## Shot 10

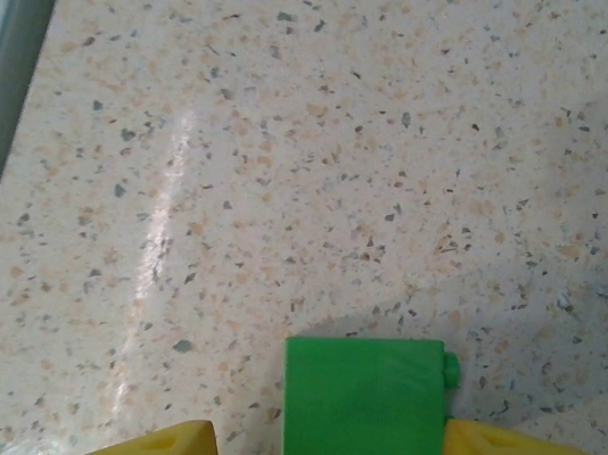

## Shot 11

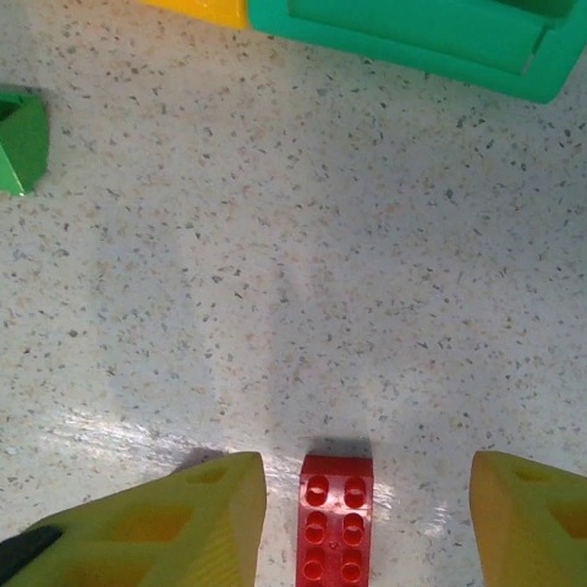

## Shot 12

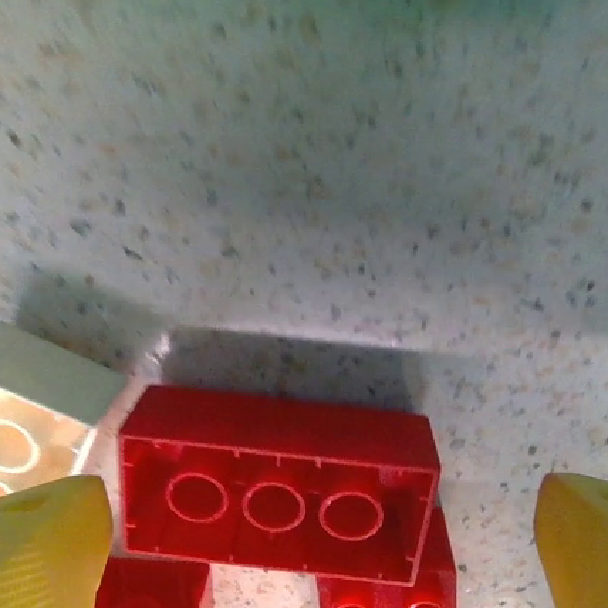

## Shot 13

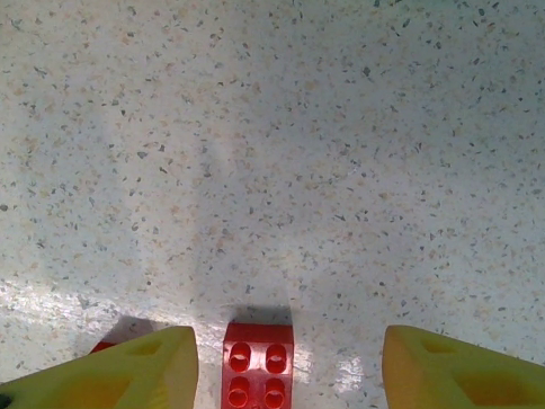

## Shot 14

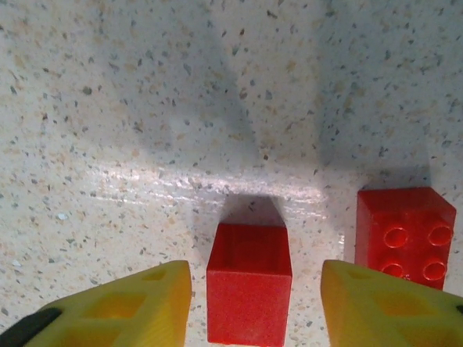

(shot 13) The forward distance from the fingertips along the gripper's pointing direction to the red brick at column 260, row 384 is 0.068m.
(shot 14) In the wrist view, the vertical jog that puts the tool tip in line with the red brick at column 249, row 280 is 0.017m down.
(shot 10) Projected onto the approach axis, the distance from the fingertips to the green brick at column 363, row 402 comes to 0.012m.
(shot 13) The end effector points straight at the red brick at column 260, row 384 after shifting 0.012m left and 0.095m down.
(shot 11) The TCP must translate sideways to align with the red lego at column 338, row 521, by 0.011m left.
